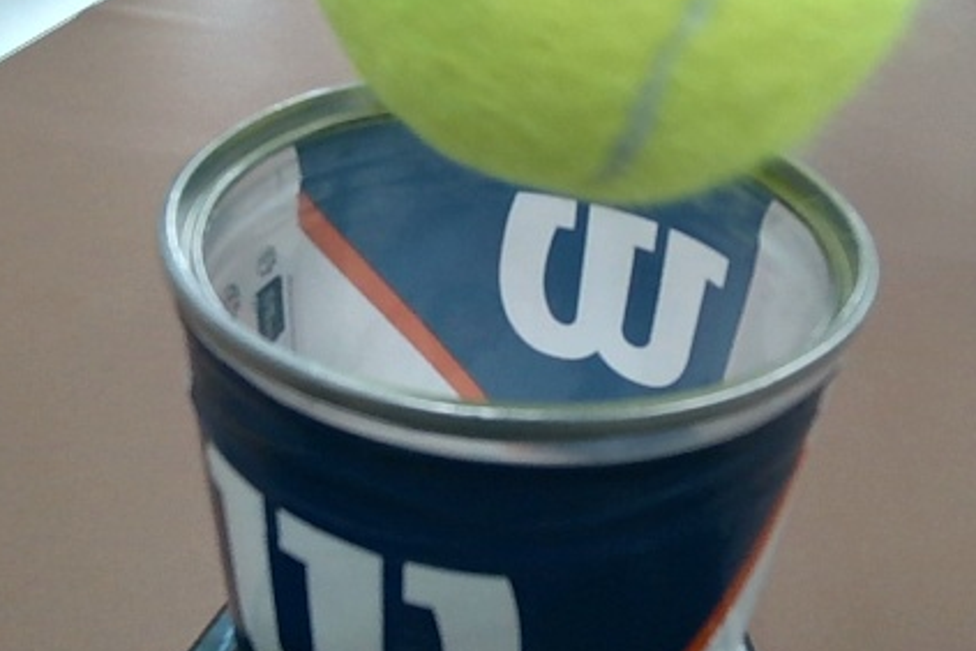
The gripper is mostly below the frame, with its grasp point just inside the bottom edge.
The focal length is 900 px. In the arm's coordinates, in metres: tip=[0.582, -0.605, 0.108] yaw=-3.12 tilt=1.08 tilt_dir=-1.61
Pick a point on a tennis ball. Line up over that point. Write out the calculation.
Tennis ball: pixel (612, 1)
Spot straight below the gripper: (484, 643)
Offset right in the picture ≈ 0.007 m
Offset up in the picture ≈ -0.023 m (measured in the arm's xy plane; from this camera angle, the point appears above the landing spot)
Picture right, in the arm's axes = (cos(yaw), sin(yaw)) = (cos(-3.12), sin(-3.12)) = (-1.000, -0.022)
Picture up, in the arm's axes = (-sin(yaw), cos(yaw)) = (0.022, -1.000)
Move = offset right × picture right + offset up × picture up = 0.007 × (-1.000, -0.022) + (-0.023) × (0.022, -1.000) = (-0.008, 0.023) m
Target = tip + move = (0.582, -0.605) + (-0.008, 0.023) = (0.574, -0.582) m
Length of the move = √((-0.008)² + 0.023²) = 0.024 m
Lined up before the move (within 0.02 m)? 0.024 ≥ 0.02, so no
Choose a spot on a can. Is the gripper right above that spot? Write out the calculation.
Can: pixel (504, 412)
Spot straight below the gripper: (484, 643)
Offset right in the picture ≈ -0.001 m
Offset up in the picture ≈ -0.044 m (measured in the arm's xy plane; from this camera angle, the point appears above the landing spot)
Picture right, in the arm's axes = (cos(yaw), sin(yaw)) = (cos(-3.12), sin(-3.12)) = (-1.000, -0.022)
Picture up, in the arm's axes = (-sin(yaw), cos(yaw)) = (0.022, -1.000)
Move = offset right × picture right + offset up × picture up = -0.001 × (-1.000, -0.022) + (-0.044) × (0.022, -1.000) = (0.000, 0.044) m
Target = tip + move = (0.582, -0.605) + (0.000, 0.044) = (0.582, -0.561) m
Length of the move = √(0.000² + 0.044²) = 0.044 m
Lined up (within 0.02 m)? 0.044 ≥ 0.02, so no
